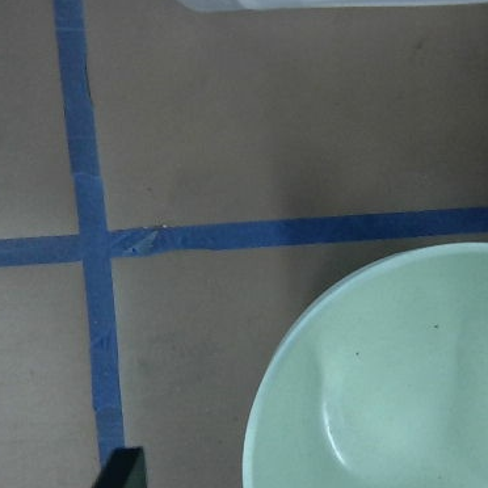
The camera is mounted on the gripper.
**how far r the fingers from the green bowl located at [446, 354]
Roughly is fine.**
92mm

